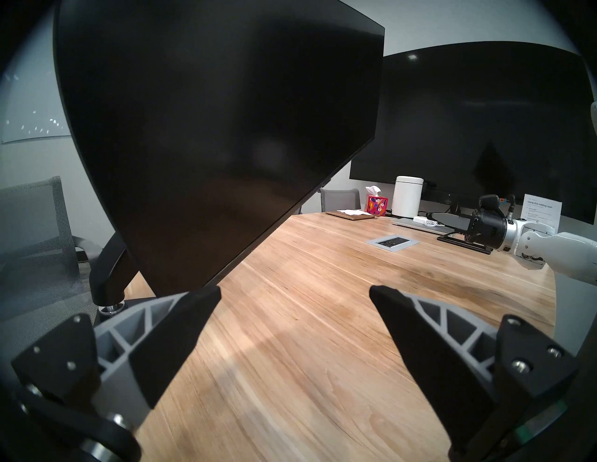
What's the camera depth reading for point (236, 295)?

43 cm

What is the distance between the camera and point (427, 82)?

129 cm

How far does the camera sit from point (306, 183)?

42 cm

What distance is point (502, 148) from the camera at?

104 cm

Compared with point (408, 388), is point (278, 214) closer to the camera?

No

